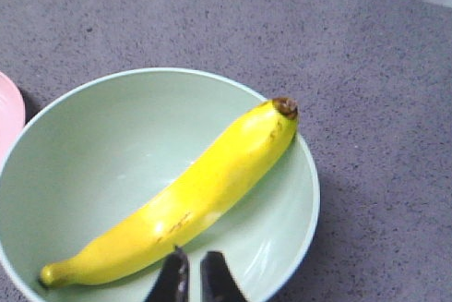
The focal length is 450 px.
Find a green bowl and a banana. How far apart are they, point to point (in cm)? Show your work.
Green bowl: at (118, 137), depth ≈ 35.4 cm
Banana: at (239, 157), depth ≈ 28.9 cm
Offset across the image ≈ 8.9 cm
Depth offset = 35.4 − 28.9 = 6.5 cm
Distance = √(offset across the image² + depth offset²) = √(8.9² + 6.5²) = 11.0 cm
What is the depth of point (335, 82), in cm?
46.3
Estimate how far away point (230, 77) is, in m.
0.471
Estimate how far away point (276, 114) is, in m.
0.277
